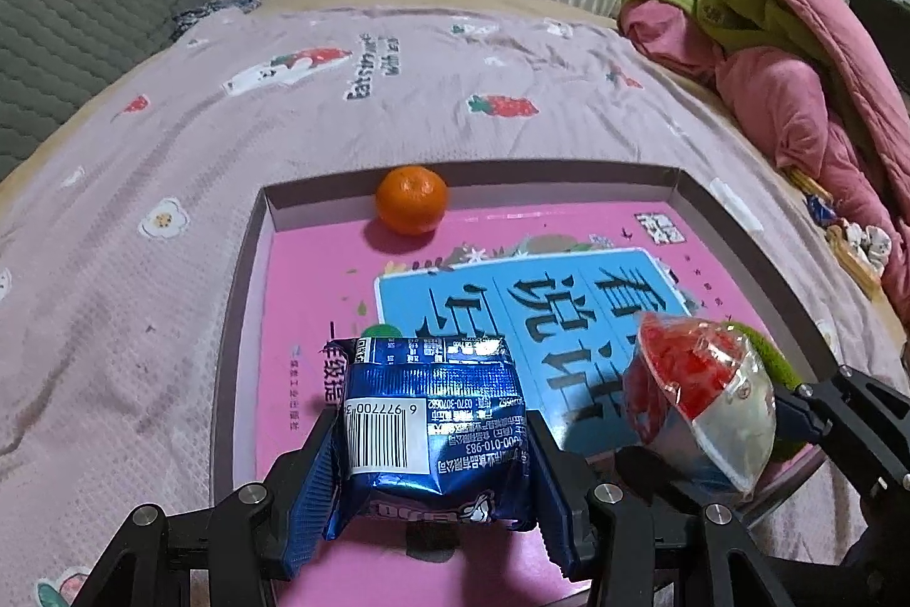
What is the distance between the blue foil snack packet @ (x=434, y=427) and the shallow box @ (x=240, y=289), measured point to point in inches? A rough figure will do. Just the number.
4
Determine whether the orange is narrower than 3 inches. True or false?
true
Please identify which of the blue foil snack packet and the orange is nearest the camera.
blue foil snack packet
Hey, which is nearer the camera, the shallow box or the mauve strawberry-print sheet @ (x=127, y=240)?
shallow box
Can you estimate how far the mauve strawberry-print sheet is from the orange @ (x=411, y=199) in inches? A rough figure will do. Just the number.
7
